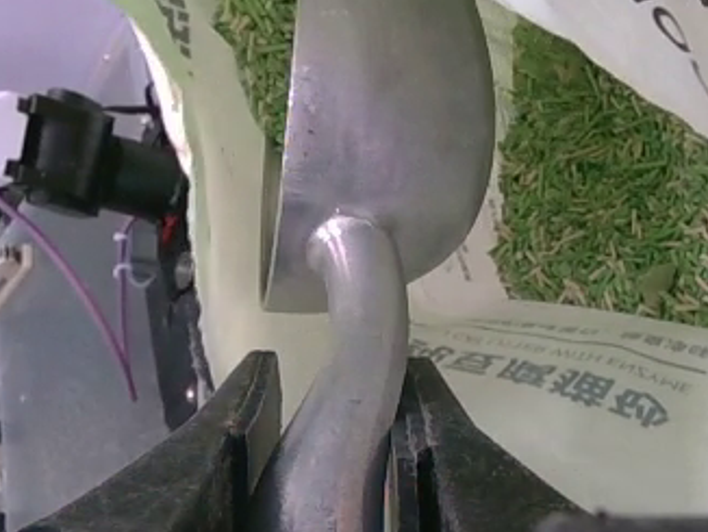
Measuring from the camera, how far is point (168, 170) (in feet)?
2.319

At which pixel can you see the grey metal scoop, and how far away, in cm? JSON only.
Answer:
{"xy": [383, 109], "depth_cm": 14.2}

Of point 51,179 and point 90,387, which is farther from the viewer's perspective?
point 90,387

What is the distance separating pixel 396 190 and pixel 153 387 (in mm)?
601

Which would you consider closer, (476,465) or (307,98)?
(476,465)

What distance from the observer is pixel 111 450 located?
0.752 meters

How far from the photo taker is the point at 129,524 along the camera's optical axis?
77 mm

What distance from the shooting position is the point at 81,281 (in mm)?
876

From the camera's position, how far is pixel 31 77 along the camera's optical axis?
95.7 centimetres

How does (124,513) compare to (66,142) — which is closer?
(124,513)

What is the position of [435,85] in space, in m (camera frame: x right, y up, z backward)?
(0.014, 0.031, -0.146)

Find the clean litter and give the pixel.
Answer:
[633,196]

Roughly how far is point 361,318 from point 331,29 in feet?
0.158

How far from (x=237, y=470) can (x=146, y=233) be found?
2.273 ft

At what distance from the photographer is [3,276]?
1.047 m

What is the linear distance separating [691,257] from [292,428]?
171 mm

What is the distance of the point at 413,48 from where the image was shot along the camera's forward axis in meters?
0.145

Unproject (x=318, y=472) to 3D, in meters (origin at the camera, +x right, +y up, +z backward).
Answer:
(-0.004, -0.025, -0.104)

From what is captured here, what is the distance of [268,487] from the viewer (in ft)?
0.347
